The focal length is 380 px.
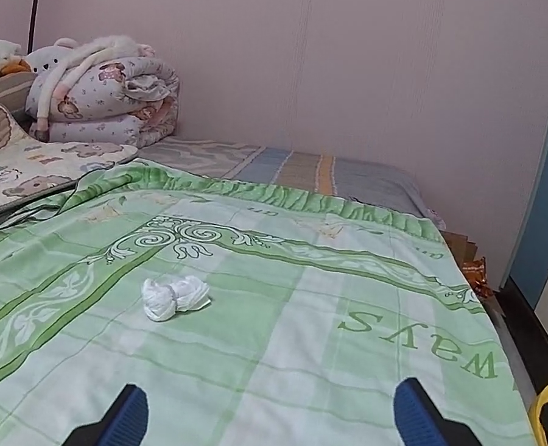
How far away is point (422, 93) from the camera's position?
5.128ft

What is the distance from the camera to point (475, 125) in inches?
60.36

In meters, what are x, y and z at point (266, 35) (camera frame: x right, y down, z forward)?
(-0.034, -0.913, 1.651)

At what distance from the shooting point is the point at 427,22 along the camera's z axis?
4.750ft

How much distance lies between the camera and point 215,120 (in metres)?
1.85

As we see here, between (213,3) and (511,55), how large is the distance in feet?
4.71

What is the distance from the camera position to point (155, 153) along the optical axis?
4.720ft

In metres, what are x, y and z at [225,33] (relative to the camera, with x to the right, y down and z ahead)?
(-0.232, -0.956, 1.687)

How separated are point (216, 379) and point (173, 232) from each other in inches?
14.70

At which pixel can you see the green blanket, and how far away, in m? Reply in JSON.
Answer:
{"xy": [301, 423], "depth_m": 0.282}

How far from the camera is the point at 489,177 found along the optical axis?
1.58 metres

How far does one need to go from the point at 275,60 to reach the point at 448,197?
1044 mm

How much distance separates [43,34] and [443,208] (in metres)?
2.60

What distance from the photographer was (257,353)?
369mm

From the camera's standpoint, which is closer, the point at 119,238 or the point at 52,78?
the point at 119,238

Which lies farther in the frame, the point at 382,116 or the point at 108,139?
the point at 382,116

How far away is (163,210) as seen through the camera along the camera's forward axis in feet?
2.53

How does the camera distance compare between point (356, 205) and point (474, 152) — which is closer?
point (356, 205)
